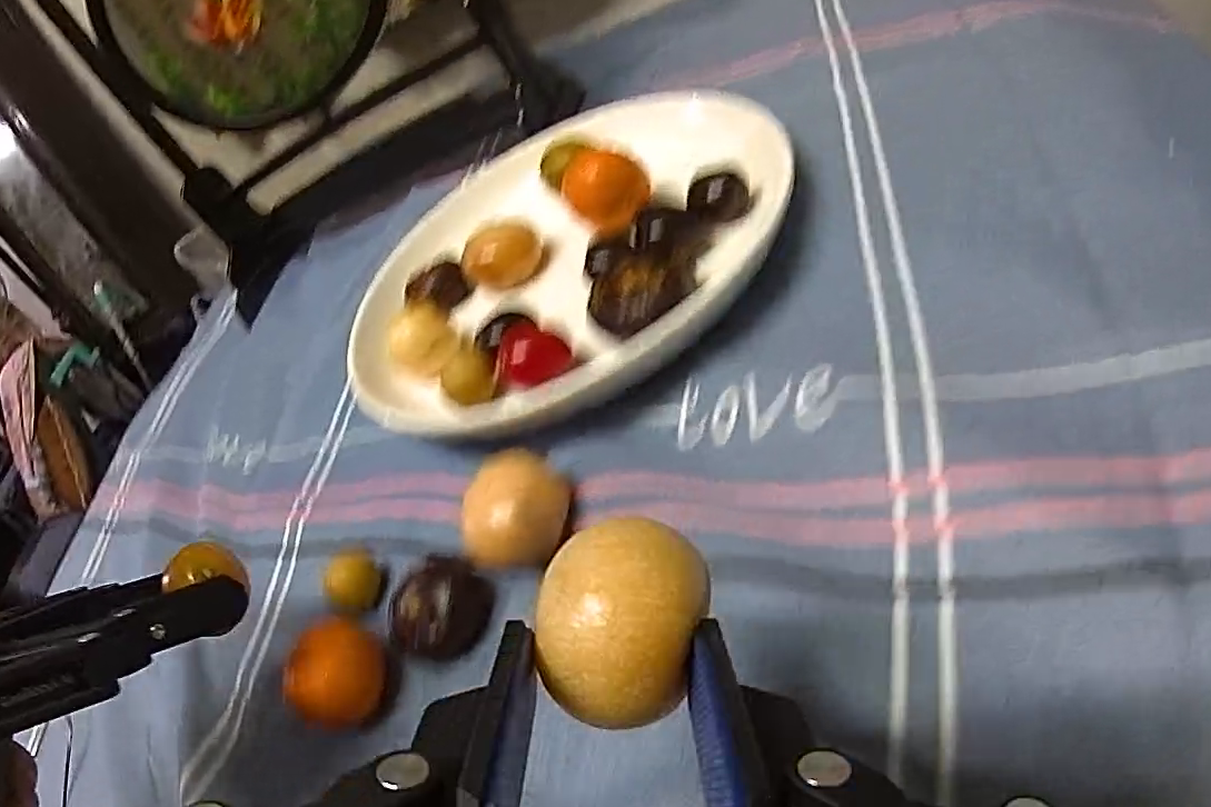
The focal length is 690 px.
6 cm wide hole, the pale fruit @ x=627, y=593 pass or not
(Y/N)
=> Y
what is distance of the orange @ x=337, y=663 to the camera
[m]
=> 0.232 m
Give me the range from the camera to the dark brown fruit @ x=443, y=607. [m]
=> 0.240 m
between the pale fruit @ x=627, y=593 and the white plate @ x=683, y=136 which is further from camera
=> the white plate
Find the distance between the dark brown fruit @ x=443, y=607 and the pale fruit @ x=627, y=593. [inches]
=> 5.5 in
